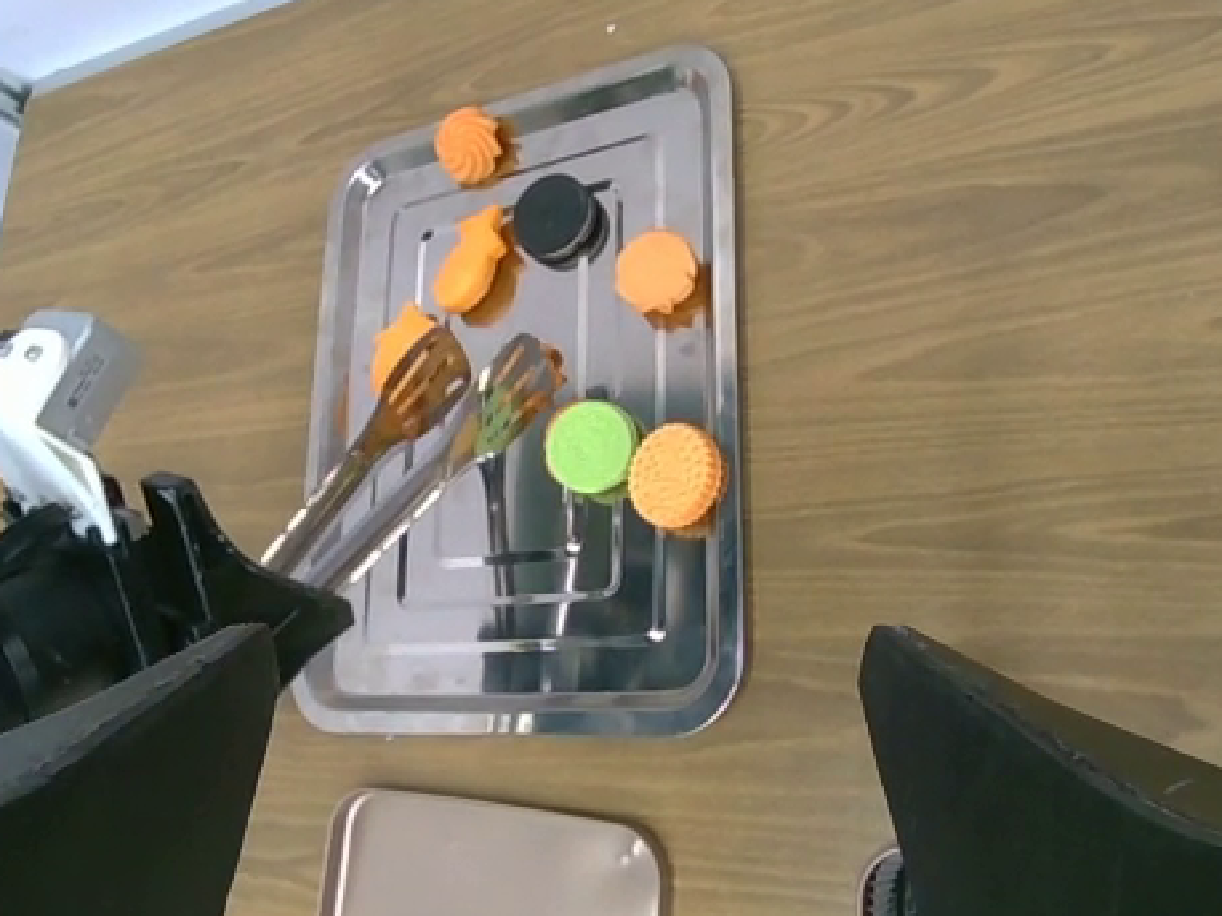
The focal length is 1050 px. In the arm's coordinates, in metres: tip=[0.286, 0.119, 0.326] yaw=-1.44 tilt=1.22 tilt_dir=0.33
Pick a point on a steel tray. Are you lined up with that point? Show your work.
Steel tray: pixel (560, 616)
Going straight down, the gripper lands at: (957, 735)
Gap right in the picture ≈ -0.179 m
Gap up in the picture ≈ 0.064 m
Picture right, in the arm's axes = (cos(yaw), sin(yaw)) = (cos(-1.44), sin(-1.44)) = (0.130, -0.991)
Picture up, in the arm's axes = (-sin(yaw), cos(yaw)) = (0.991, 0.130)
Move = gap right · picture right + gap up · picture up = -0.179 · (0.130, -0.991) + 0.064 · (0.991, 0.130) = (0.040, 0.186) m
Target = tip + move = (0.286, 0.119) + (0.040, 0.186) = (0.326, 0.305) m
Length of the move = √(0.040² + 0.186²) = 0.190 m
Lined up (within 0.02 m)? 0.190 ≥ 0.02, so no
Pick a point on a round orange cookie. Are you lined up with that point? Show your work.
Round orange cookie: pixel (677, 477)
Going straight down, the gripper lands at: (957, 735)
Gap right in the picture ≈ -0.106 m
Gap up in the picture ≈ 0.118 m
Picture right, in the arm's axes = (cos(yaw), sin(yaw)) = (cos(-1.44), sin(-1.44)) = (0.130, -0.991)
Picture up, in the arm's axes = (-sin(yaw), cos(yaw)) = (0.991, 0.130)
Move = gap right · picture right + gap up · picture up = -0.106 · (0.130, -0.991) + 0.118 · (0.991, 0.130) = (0.103, 0.120) m
Target = tip + move = (0.286, 0.119) + (0.103, 0.120) = (0.389, 0.239) m
Length of the move = √(0.103² + 0.120²) = 0.158 m
Lined up (within 0.02 m)? 0.158 ≥ 0.02, so no
